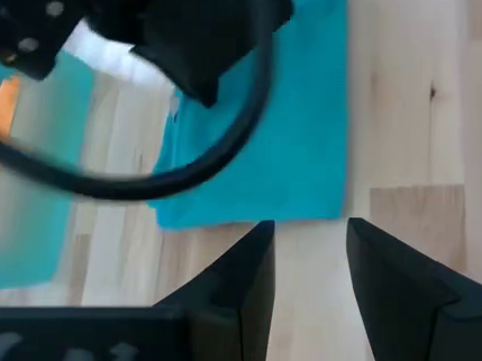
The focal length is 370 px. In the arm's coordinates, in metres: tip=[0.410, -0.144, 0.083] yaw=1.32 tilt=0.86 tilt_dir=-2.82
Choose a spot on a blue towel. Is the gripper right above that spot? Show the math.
Blue towel: at (280, 184)
Where the gripper would land: (394, 261)
Offset right in the image ≈ -0.065 m
Offset up in the image ≈ 0.051 m
Image right, in the arm's axes = (cos(yaw), sin(yaw)) = (cos(1.32), sin(1.32)) = (0.248, 0.969)
Image up, in the arm's axes = (-sin(yaw), cos(yaw)) = (-0.969, 0.248)
Move = offset right · image right + offset up · image up = -0.065 · (0.248, 0.969) + 0.051 · (-0.969, 0.248) = (-0.066, -0.050) m
Goal = tip + move = (0.410, -0.144) + (-0.066, -0.050) = (0.344, -0.194) m
Length of the move = √((-0.066)² + (-0.050)²) = 0.083 m
Lined up (within 0.02 m)? 0.083 ≥ 0.02, so no
